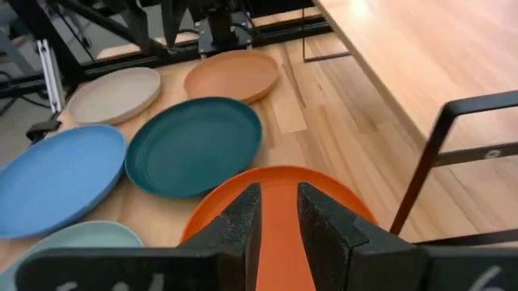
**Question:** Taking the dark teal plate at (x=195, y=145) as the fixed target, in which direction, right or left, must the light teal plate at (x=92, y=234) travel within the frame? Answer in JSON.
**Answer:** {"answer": "right"}

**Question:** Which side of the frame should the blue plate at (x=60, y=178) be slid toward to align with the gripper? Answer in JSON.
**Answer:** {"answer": "right"}

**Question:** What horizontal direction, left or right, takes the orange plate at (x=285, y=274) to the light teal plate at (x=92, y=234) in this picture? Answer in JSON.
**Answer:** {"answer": "left"}

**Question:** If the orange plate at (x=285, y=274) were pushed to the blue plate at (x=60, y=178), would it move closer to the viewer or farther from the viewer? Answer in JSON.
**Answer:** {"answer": "farther"}

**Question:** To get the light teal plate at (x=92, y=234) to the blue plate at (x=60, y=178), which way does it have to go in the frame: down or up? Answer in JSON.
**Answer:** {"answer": "up"}

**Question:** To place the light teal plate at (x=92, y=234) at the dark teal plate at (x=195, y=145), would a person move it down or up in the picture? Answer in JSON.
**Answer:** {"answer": "up"}

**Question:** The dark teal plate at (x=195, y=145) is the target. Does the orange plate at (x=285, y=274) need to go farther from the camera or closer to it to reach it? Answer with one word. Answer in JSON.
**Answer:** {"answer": "farther"}

